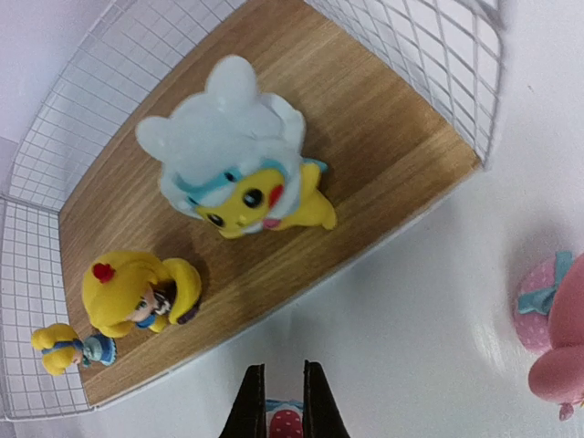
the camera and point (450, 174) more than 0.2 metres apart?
no
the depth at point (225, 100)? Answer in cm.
7.6 centimetres
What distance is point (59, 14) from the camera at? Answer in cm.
13.9 centimetres
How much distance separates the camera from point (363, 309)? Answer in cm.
12.0 centimetres
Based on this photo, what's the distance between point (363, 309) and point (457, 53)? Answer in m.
0.098 metres
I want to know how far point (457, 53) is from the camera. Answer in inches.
2.5 inches
